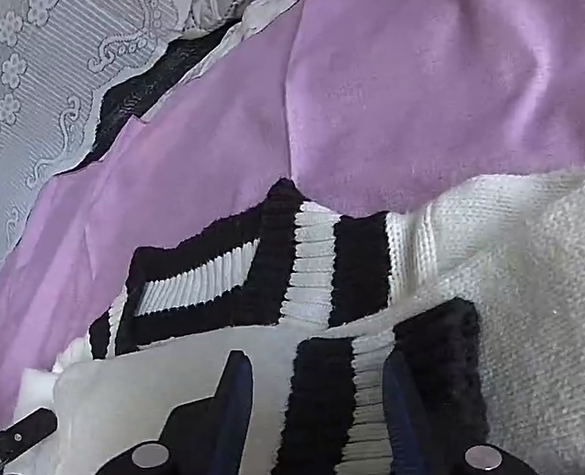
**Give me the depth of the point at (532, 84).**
0.137 meters.

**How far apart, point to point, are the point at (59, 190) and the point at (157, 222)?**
0.331 meters.

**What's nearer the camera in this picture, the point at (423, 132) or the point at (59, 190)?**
The point at (423, 132).

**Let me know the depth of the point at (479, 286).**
0.106 meters.

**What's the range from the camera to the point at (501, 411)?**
0.089 meters.

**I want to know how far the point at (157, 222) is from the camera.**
0.316 meters.

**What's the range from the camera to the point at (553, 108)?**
0.130 meters.

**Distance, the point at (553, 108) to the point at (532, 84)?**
0.012 meters.

